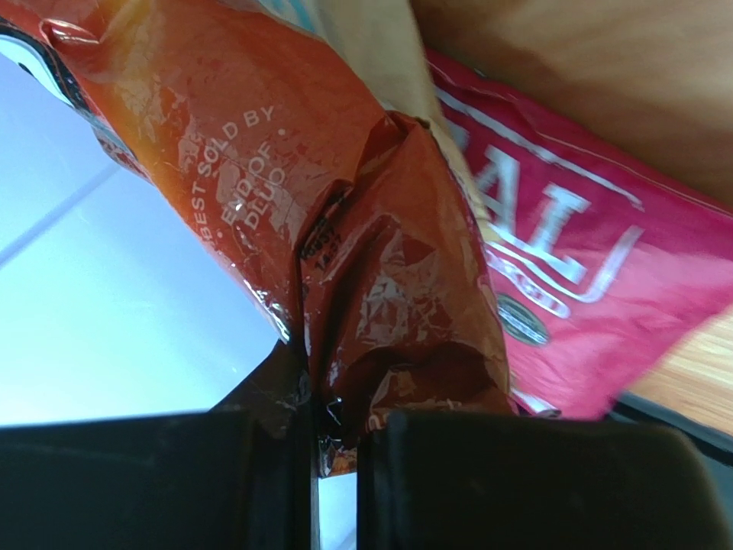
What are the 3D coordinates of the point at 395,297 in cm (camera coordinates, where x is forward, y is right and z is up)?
(9.4, 0.5, -0.4)

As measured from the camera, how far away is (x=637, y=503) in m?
0.03

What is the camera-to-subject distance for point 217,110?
4.25 inches

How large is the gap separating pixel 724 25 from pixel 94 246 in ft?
1.97

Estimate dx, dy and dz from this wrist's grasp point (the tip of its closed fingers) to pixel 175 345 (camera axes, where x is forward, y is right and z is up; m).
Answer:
(0.479, -0.242, -0.075)

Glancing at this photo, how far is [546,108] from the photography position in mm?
193

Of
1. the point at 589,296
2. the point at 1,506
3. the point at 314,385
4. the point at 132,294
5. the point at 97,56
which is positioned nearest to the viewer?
the point at 1,506

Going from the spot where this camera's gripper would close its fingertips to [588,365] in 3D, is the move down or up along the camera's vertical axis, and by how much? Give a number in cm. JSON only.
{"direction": "down", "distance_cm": 2.5}

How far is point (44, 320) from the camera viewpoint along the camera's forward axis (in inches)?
21.92

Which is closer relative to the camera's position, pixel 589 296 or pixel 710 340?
pixel 589 296

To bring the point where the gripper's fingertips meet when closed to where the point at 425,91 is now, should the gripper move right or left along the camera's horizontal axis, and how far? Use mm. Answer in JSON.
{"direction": "right", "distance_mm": 28}

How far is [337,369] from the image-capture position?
9.3 cm

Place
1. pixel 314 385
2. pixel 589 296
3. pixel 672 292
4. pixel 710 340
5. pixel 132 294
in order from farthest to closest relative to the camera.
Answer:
pixel 132 294 → pixel 710 340 → pixel 589 296 → pixel 672 292 → pixel 314 385

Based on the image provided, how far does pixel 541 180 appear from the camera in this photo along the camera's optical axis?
0.18 meters

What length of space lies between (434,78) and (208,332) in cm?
52.6

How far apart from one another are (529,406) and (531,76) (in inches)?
8.00

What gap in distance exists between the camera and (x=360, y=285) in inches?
3.75

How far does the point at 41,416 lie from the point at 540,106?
651 millimetres

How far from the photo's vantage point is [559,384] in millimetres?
259

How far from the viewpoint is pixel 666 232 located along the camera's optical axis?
156 mm

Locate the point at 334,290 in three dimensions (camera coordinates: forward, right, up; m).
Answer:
(0.097, -0.006, -0.003)

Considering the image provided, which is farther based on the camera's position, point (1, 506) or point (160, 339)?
point (160, 339)

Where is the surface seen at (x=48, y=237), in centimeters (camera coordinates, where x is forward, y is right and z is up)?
(54.2, -36.3, 4.2)

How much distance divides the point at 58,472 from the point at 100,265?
2.019 ft

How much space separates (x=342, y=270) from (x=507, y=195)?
11.5 centimetres

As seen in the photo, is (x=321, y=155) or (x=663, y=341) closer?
(x=321, y=155)

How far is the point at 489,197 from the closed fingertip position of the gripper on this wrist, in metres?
0.09
